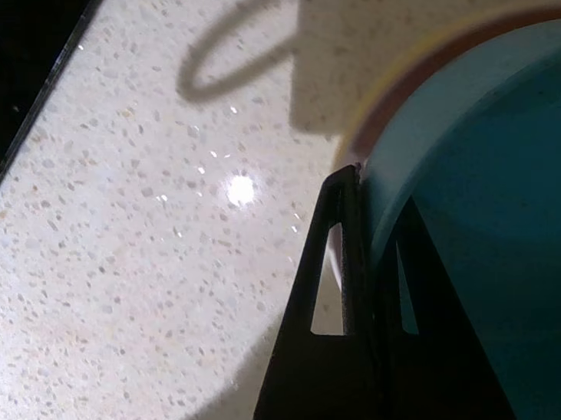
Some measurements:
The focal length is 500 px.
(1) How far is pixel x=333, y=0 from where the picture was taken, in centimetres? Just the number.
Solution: 17.7
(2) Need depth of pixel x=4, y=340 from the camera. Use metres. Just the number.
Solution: 0.246
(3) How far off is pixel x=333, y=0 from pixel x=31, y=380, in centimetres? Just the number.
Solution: 22.7
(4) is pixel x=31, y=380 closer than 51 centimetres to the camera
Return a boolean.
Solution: True
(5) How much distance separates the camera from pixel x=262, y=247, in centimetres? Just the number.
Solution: 21.5
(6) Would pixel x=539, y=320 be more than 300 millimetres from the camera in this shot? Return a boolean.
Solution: False
